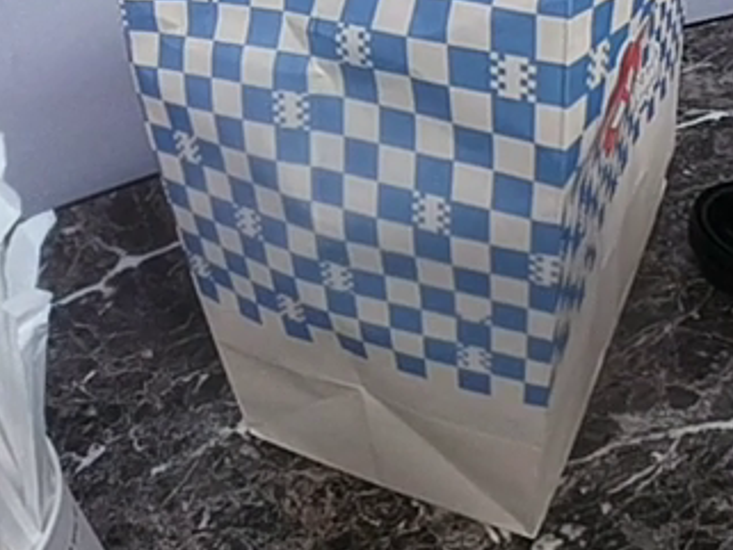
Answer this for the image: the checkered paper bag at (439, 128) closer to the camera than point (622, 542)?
yes
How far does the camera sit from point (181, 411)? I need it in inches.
16 inches
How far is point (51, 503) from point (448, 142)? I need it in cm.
17 centimeters
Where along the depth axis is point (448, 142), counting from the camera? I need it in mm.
207 millimeters
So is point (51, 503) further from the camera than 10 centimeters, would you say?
yes
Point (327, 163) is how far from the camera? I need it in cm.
23 centimeters
